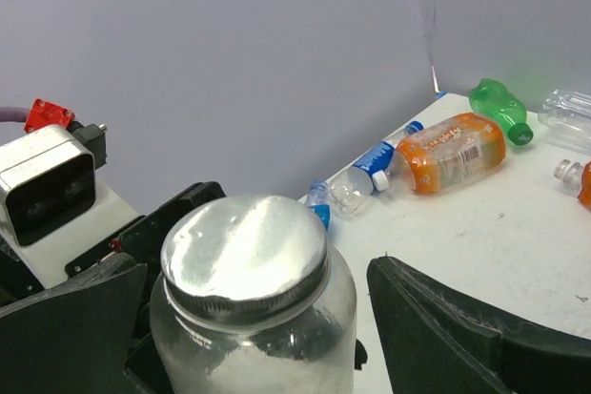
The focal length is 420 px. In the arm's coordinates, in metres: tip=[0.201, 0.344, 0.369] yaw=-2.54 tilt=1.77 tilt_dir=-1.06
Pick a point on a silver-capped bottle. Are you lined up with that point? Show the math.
Silver-capped bottle: at (253, 298)
Spot straight below the gripper: (254, 262)
Error right in the image ≈ 0.008 m
Error up in the image ≈ -0.036 m
Image right, in the arm's axes = (cos(yaw), sin(yaw)) = (cos(-2.54), sin(-2.54)) = (-0.824, -0.566)
Image up, in the arm's axes = (-sin(yaw), cos(yaw)) = (0.566, -0.824)
Move = error right · image right + error up · image up = 0.008 · (-0.824, -0.566) + (-0.036) · (0.566, -0.824) = (-0.027, 0.025) m
Goal = tip + move = (0.201, 0.344) + (-0.027, 0.025) = (0.174, 0.369) m
Length of the move = √((-0.027)² + 0.025²) = 0.037 m
Lined up (within 0.02 m)? 0.037 ≥ 0.02, so no
